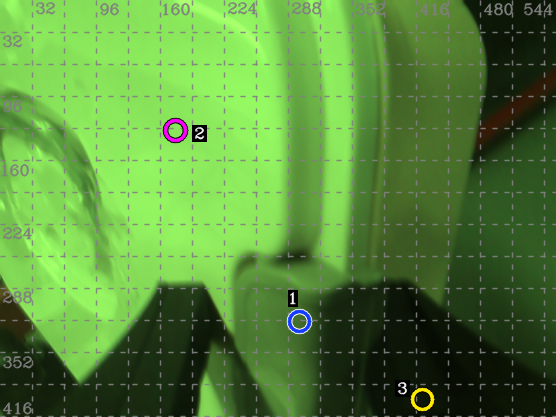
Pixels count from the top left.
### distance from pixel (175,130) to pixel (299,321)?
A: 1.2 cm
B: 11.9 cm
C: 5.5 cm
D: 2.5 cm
C

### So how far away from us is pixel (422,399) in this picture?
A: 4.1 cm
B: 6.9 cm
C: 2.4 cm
B

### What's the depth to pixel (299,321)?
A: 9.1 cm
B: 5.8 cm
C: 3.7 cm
A

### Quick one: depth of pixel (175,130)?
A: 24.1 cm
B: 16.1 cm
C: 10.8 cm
C

